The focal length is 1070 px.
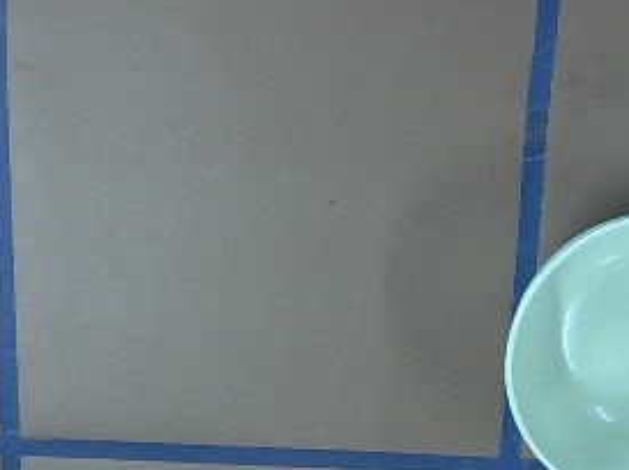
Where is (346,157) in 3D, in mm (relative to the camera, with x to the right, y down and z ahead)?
(15, -36, 495)

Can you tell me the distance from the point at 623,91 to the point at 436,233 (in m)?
0.108

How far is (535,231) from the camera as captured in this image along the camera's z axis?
49.8 cm

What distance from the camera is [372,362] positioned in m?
0.519

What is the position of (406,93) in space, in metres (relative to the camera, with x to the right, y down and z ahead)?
(0.042, -0.065, 0.486)

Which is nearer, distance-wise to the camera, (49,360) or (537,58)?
(537,58)

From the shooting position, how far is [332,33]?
482 mm

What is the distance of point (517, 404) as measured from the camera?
459 mm

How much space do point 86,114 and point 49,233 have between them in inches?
2.37

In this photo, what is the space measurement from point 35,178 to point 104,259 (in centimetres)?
4.9

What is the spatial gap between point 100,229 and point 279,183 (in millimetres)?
88

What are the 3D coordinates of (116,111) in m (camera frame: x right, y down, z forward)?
(-0.090, -0.056, 0.497)

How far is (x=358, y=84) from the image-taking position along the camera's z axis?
1.598ft

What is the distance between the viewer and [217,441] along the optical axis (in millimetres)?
534

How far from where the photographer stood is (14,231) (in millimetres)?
514

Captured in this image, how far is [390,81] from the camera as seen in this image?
0.486 metres

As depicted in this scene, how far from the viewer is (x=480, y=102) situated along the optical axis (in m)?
0.485

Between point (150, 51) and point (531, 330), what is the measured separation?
0.698ft

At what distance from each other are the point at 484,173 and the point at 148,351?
0.183 meters

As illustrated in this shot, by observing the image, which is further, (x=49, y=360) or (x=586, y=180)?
(x=49, y=360)
